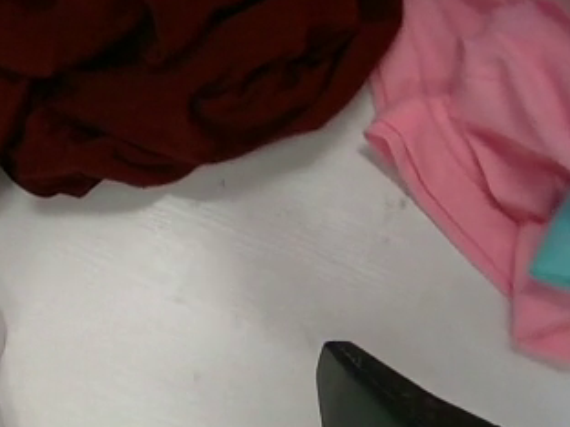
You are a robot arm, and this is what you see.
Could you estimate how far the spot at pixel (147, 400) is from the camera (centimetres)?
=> It's roughly 35.4 cm from the lens.
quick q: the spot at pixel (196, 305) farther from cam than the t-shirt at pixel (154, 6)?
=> yep
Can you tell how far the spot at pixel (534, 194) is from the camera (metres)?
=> It's roughly 0.377 m from the lens.
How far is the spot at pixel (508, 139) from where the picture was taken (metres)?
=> I'd say 0.379 m.
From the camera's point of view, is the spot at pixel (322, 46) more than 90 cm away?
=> nope
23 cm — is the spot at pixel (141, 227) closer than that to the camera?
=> nope
